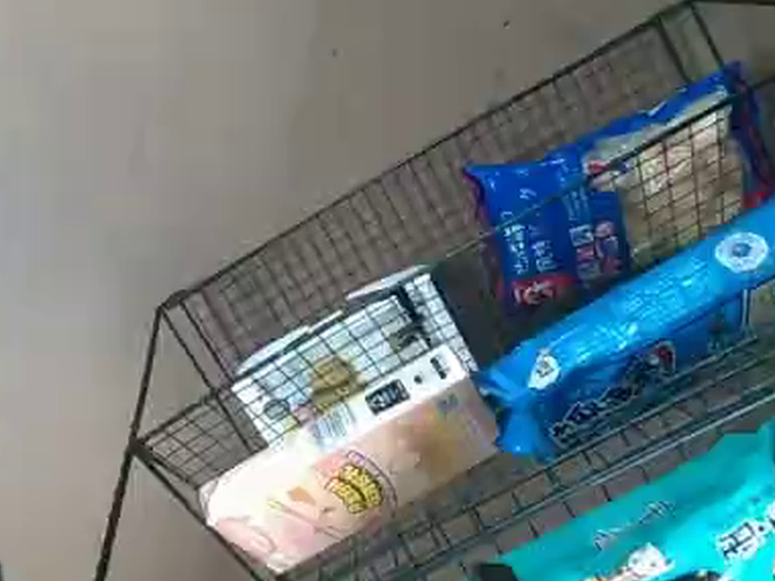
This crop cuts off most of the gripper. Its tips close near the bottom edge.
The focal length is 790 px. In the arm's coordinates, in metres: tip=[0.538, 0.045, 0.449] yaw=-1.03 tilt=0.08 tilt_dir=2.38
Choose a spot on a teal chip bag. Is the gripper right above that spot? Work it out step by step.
Teal chip bag: pixel (716, 563)
Where the gripper would land: (322, 285)
Gap right in the picture ≈ 0.122 m
Gap up in the picture ≈ -0.029 m
Picture right, in the arm's axes = (cos(yaw), sin(yaw)) = (cos(-1.03), sin(-1.03)) = (0.515, -0.857)
Picture up, in the arm's axes = (-sin(yaw), cos(yaw)) = (0.857, 0.515)
Move = gap right * picture right + gap up * picture up = 0.122 * (0.515, -0.857) + (-0.029) * (0.857, 0.515) = (0.038, -0.119) m
Goal = tip + move = (0.538, 0.045) + (0.038, -0.119) = (0.576, -0.074) m
Length of the move = sqrt(0.038^2 + (-0.119)^2) = 0.125 m
Lined up (within 0.02 m)? 0.125 >= 0.02, so no
